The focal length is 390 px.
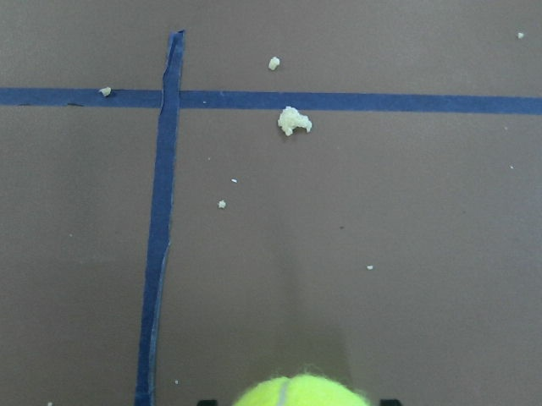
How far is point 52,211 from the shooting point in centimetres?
18.2

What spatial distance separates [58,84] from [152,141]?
0.191ft

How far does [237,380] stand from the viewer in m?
0.167

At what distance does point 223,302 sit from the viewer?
17.5 centimetres

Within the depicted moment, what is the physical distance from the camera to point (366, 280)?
7.07 inches

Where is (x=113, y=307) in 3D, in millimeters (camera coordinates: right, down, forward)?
(-69, 45, 173)

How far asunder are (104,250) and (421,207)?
0.149 meters

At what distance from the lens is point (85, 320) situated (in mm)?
171

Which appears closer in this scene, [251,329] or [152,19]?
[251,329]

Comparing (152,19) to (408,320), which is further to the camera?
(152,19)

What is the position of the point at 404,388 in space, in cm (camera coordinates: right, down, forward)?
(5.7, 7.9, 16.9)

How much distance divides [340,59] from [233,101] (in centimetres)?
6.1

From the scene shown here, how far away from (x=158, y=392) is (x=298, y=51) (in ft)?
0.579

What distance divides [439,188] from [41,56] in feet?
0.694

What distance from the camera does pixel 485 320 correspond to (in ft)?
0.580

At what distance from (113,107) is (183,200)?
0.198 ft

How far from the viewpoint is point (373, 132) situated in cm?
19.8

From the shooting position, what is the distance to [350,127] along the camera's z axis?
0.650ft

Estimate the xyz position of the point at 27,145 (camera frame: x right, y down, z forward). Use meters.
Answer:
(-0.118, -0.029, 0.190)

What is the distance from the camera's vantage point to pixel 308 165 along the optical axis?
0.631 feet
